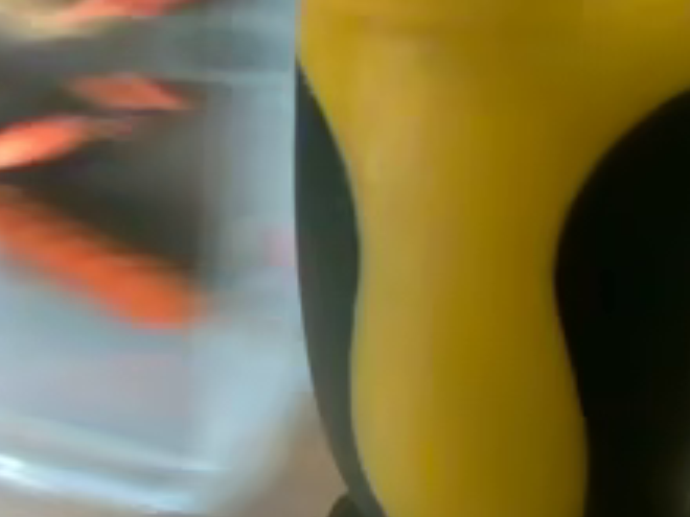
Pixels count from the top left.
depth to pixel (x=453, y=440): 6.8 cm
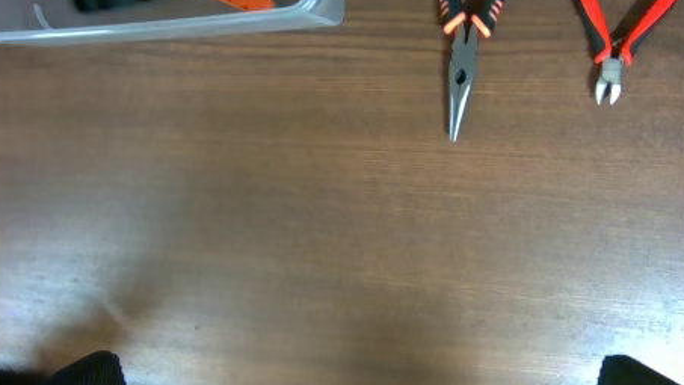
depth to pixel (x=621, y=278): 34.8 cm
